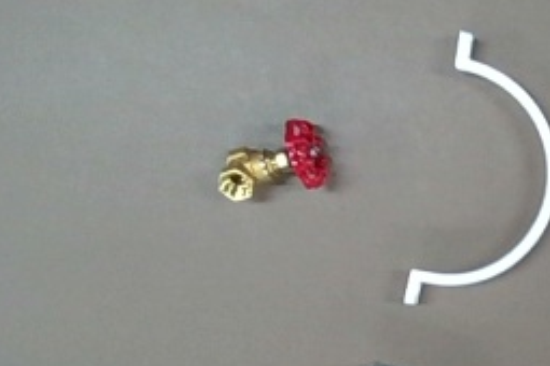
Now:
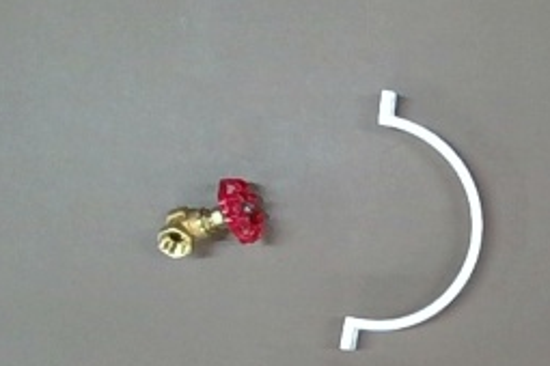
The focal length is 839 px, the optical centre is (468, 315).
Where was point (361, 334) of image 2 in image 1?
[425, 288]
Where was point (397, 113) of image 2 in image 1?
[474, 56]
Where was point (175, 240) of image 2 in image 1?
[236, 182]
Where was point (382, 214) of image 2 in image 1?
[453, 163]
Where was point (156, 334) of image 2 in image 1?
[210, 280]
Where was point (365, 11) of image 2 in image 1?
out of view
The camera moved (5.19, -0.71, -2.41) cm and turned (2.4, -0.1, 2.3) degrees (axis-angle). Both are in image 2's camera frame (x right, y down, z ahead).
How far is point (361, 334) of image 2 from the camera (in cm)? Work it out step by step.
Same point in image 1: (425, 288)
Lens distortion: small
With the camera's turn undone = (425, 288) rotated by (-2.4, 0.1, -2.3) degrees = (426, 325)
Shift in x = 426 - 361 = 65 px
Pixels from centre = 426 - 468 = -42 px
Depth = (focal length · move right - pixels from centre · move ahead) / shift = (839 · 5.19 - (-42) · (-2.41)) / 65 = (4354.41 - 101.22) / 65 = 4253.19 / 65 = 65.4 cm
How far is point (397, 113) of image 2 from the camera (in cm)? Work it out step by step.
Same point in image 1: (474, 56)
Lens distortion: small
With the camera's turn undone = (474, 56) rotated by (-2.4, 0.1, -2.3) degrees = (466, 94)
Shift in x = 466 - 397 = 69 px
Pixels from centre = 466 - 468 = -2 px
Depth = (focal length · move right - pixels from centre · move ahead) / shift = (839 · 5.19 - (-2) · (-2.41)) / 69 = (4354.41 - 4.82) / 69 = 4349.59 / 69 = 63.0 cm
